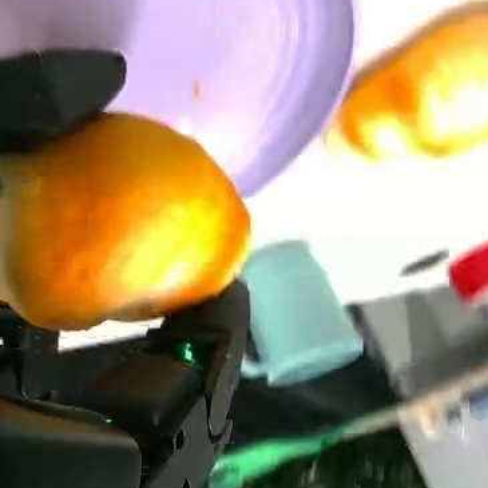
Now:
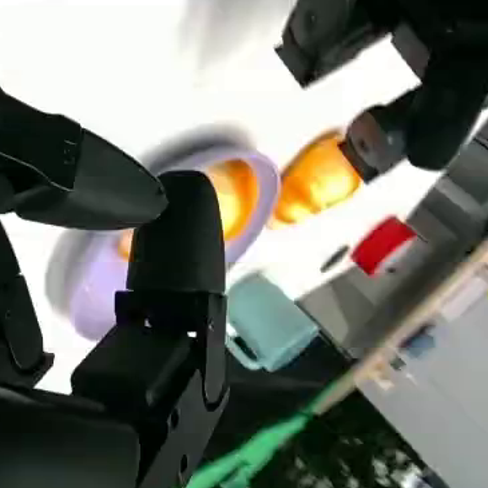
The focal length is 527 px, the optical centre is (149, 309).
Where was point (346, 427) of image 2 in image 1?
[373, 456]
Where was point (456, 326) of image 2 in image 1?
out of view
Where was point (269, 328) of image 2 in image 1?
[292, 327]
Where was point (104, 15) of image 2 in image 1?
out of view
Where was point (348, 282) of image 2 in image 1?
[427, 304]
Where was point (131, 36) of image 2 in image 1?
out of view
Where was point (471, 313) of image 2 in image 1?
out of view
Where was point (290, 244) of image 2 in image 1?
[364, 215]
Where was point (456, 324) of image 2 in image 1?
out of view
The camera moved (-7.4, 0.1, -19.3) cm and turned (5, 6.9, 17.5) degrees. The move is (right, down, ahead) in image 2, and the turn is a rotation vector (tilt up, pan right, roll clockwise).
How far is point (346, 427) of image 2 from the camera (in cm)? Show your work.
Match in image 1: (373, 456)
Lens distortion: small
With the camera's turn undone = (373, 456) rotated by (-5, -6.9, -17.5) degrees = (345, 434)
Parallax in y = 434 - 427 = 7 px, too small to triangulate
Depth ≈ 398.5 cm
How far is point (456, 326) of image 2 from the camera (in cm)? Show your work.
Match in image 1: out of view, so can't triangulate
Depth ≈ 221.4 cm
